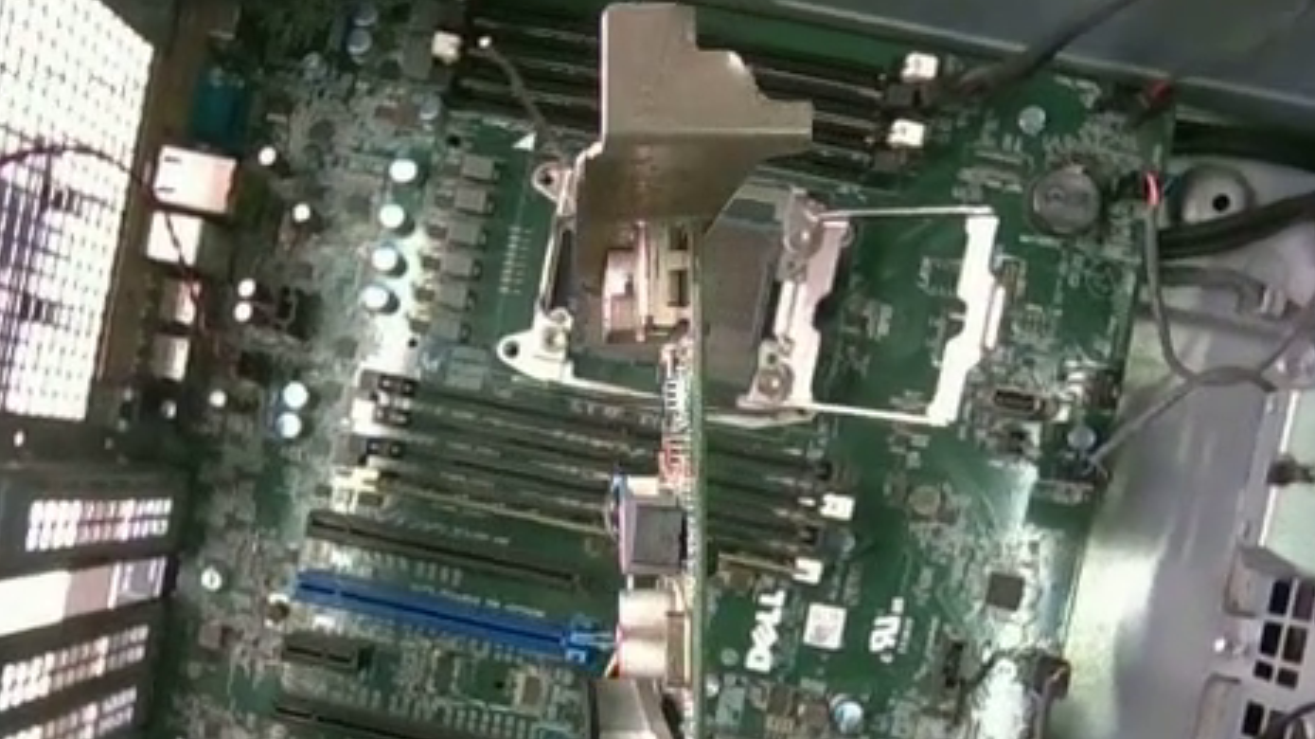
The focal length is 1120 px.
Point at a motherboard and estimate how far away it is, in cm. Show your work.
Pixel: (418, 410)
Endpoints: (130, 409), (1077, 568)
Apparent size = √((1077 - 130)² + (568 - 409)²) = 960 px
Actual size ≈ 30.4 cm
Distance = focal length × actual size / apparent size = 1120 × 30.4 / 960 = 35.5 cm
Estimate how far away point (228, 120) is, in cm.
36.0
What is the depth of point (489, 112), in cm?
36.0
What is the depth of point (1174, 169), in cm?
36.3
